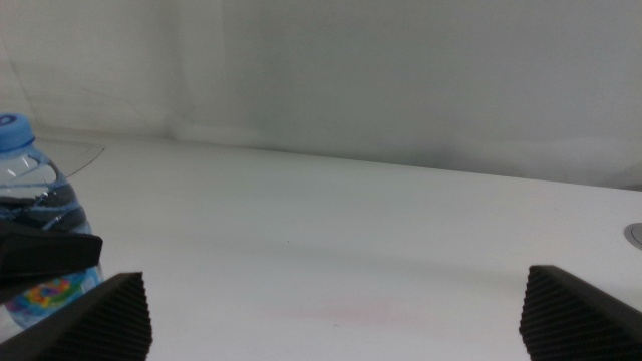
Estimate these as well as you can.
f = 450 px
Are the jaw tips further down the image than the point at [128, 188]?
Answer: yes
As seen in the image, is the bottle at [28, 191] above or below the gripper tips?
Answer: above
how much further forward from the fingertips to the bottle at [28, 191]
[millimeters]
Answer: 151 mm
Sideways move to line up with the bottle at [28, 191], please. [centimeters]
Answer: 18.1 cm left
